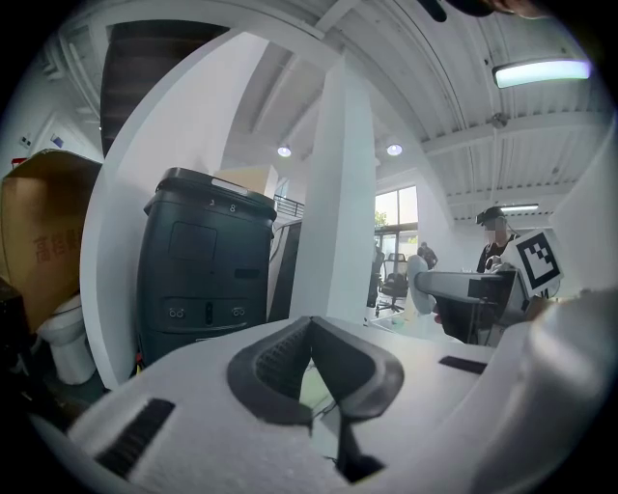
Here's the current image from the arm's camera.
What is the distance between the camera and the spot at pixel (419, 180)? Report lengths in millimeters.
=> ~4490 mm
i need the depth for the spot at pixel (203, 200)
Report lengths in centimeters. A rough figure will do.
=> ~44 cm
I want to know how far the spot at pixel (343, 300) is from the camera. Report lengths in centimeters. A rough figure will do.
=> ~45 cm
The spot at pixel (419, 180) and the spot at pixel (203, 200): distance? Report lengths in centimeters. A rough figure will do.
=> ~653 cm
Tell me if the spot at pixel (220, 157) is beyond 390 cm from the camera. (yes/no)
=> no
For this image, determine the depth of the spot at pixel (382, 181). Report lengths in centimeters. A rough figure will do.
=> ~570 cm
